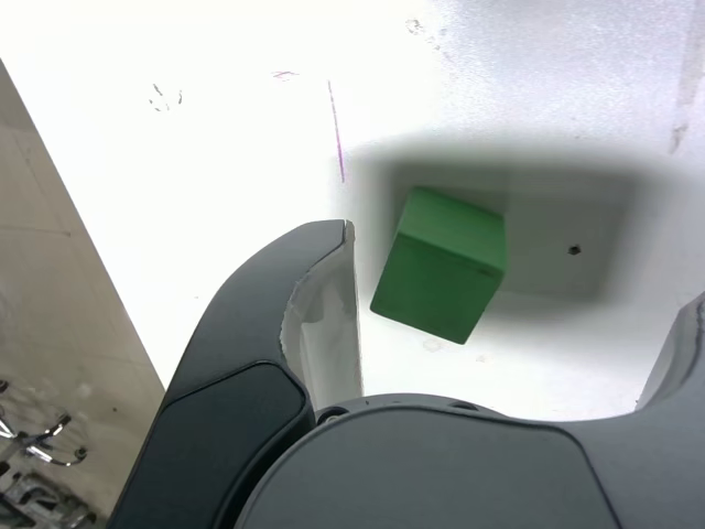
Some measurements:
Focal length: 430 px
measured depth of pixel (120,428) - 213.4 cm.
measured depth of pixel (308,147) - 18.3 cm.
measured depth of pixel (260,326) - 8.2 cm.
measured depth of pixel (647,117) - 14.4 cm.
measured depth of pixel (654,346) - 19.3 cm.
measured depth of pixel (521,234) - 18.0 cm.
